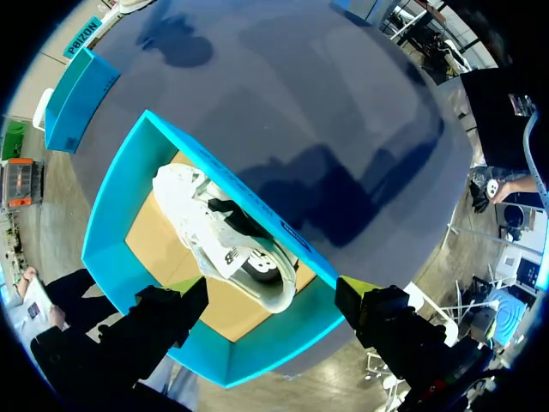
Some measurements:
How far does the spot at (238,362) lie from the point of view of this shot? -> ~25.9 cm
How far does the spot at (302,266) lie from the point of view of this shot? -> ~32.6 cm
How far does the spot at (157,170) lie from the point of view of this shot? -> ~28.5 cm
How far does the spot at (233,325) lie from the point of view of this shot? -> ~33.5 cm
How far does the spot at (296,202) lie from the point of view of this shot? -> ~31.8 cm
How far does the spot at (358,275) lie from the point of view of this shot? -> ~33.4 cm
